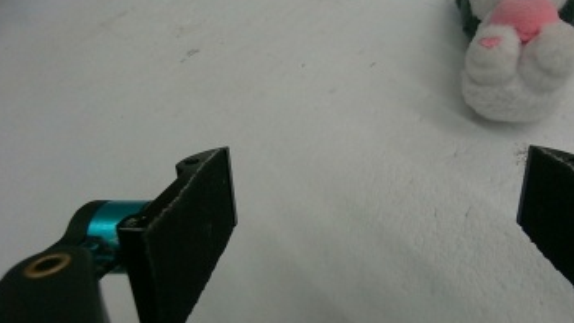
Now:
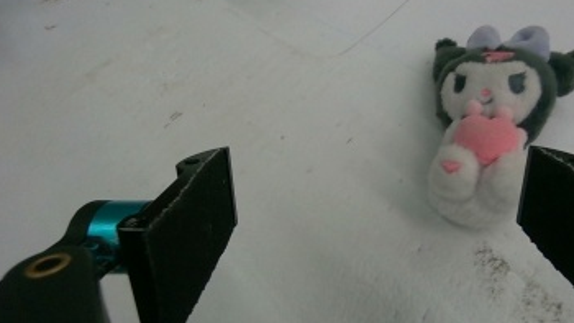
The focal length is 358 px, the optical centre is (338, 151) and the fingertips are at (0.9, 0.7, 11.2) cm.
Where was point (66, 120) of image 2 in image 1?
[79, 61]
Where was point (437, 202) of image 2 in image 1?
[474, 91]
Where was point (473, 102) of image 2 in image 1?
out of view
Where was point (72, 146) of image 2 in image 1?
[85, 82]
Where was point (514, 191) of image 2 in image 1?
[560, 58]
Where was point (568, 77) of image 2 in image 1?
out of view
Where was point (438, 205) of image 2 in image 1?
[476, 96]
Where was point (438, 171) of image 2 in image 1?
[476, 48]
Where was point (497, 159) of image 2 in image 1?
[539, 32]
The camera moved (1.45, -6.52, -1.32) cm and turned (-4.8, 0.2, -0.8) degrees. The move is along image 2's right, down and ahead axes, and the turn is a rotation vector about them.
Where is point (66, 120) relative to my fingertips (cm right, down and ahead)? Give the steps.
Match in image 1: (79, 61)
Lens distortion: small
Without the rotation = (79, 61) rotated by (4.8, -0.2, 0.8) degrees = (72, 24)
Disparity in y = 24 − 120 = -96 px
Pixels from centre = 24 − 151 = -127 px
Depth = (focal length × move down − pixels from centre × move ahead) ÷ disparity = (358 × (-6.52) − (-127) × (-1.32)) ÷ (-96) = (-2334.16 − 167.64) ÷ (-96) = -2501.8 ÷ (-96) = 26.1 cm
Right of the camera ≈ -20.1 cm
Down from the camera ≈ -2.3 cm
From the fingertips = (right, down, depth) − fingertips = (-20.1, -2.3, 26.1) − (0.9, 0.7, 11.2) = (-21.0, -3.0, 14.9) cm
Would the fingertips close on that exact spot? no
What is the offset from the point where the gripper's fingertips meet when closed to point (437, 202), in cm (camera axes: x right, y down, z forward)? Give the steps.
Match in image 1: (474, 91)
Lens distortion: small
Without the rotation = (474, 91) rotated by (4.8, -0.2, 0.8) degrees = (476, 62)
Disparity in y = 62 − 202 = -140 px
Pixels from centre = 62 − 151 = -89 px
Depth = (focal length × move down − pixels from centre × move ahead) ÷ disparity = (358 × (-6.52) − (-89) × (-1.32)) ÷ (-140) = (-2334.16 − 117.48) ÷ (-140) = -2451.64 ÷ (-140) = 17.5 cm
Right of the camera = (x − centre x) × depth ÷ focal length = (437 − 338) × 17.5 ÷ 358 = 4.8 cm
Down from the camera = (y − centre y) × depth ÷ focal length = (202 − 151) × 17.5 ÷ 358 = 2.5 cm
From the fingertips = (right, down, depth) − fingertips = (4.8, 2.5, 17.5) − (0.9, 0.7, 11.2) = (3.9, 1.8, 6.3) cm
Would the fingertips close on that exact spot? no
